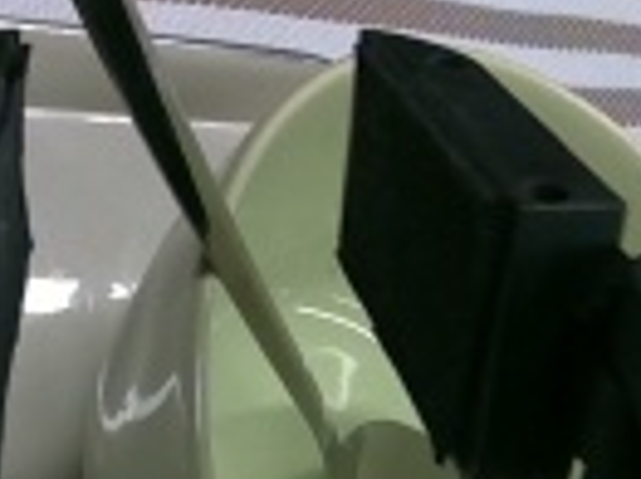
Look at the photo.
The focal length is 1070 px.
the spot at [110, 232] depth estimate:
0.192 metres
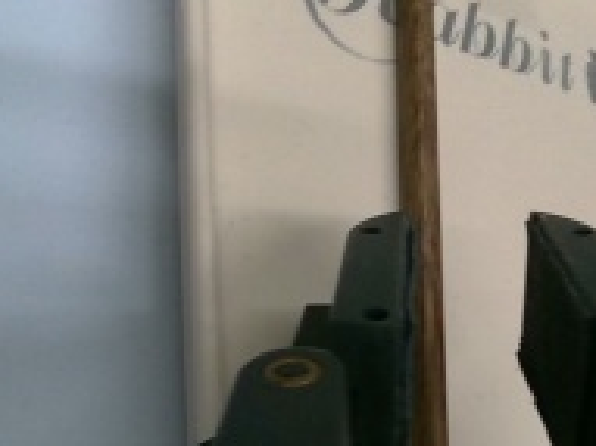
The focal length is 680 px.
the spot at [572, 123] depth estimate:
0.173 metres
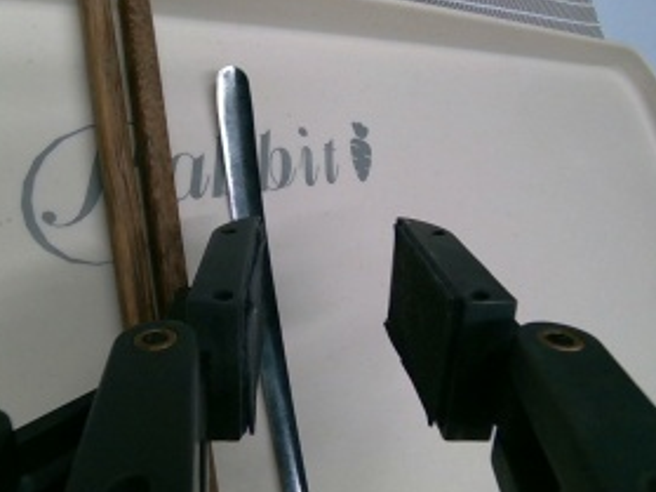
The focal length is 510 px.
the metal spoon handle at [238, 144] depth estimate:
0.131 metres
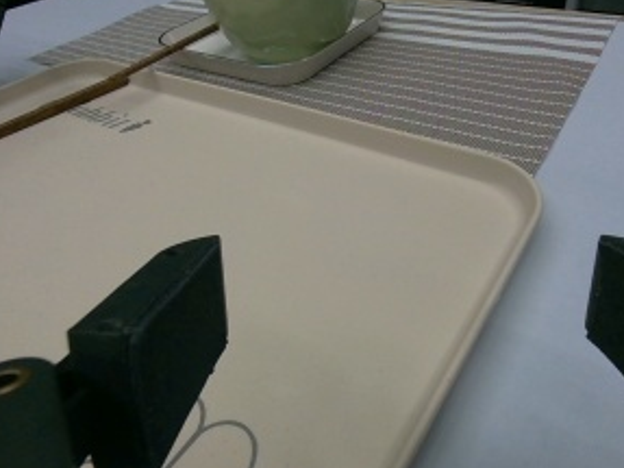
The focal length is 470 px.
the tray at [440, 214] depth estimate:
0.211 metres
